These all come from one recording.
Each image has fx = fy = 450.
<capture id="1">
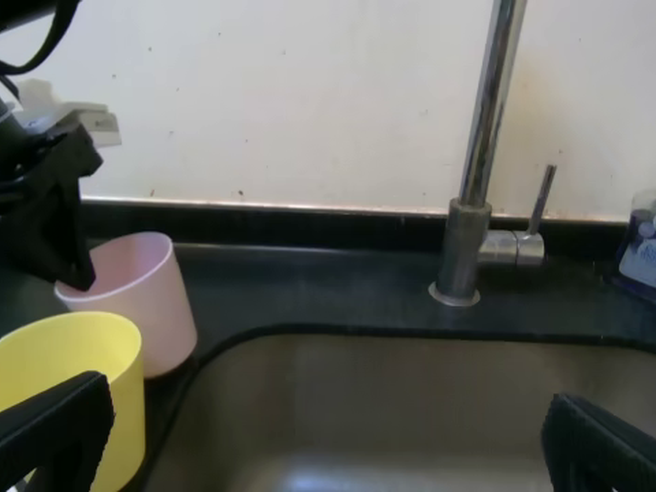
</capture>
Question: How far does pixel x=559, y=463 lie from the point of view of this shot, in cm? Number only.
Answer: 9.2

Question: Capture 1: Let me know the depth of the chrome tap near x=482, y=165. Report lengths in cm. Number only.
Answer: 36.5

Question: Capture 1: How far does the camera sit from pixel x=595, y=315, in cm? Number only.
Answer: 40.9

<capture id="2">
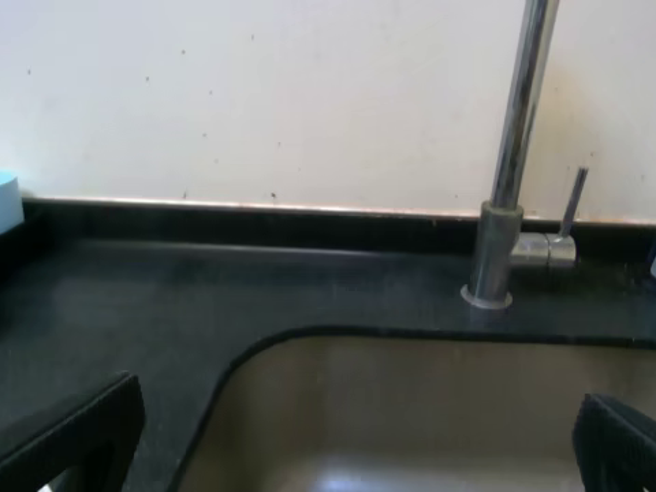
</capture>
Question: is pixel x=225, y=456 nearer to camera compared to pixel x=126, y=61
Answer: Yep.

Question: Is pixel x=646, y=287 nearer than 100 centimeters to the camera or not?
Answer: Yep.

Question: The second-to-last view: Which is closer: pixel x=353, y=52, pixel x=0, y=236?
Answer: pixel x=0, y=236

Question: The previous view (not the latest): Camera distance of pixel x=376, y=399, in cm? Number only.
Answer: 41.4

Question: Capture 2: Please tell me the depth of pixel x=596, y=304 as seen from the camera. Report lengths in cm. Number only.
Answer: 41.0

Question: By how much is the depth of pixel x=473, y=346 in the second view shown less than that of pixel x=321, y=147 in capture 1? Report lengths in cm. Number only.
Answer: 9.0

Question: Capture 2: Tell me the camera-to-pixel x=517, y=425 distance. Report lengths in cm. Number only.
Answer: 41.3

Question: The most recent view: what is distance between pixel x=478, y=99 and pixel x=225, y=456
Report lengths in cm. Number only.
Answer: 38.7

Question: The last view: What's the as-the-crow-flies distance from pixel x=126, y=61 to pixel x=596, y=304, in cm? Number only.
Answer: 51.5

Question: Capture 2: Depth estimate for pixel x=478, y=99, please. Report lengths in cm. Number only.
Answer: 43.6

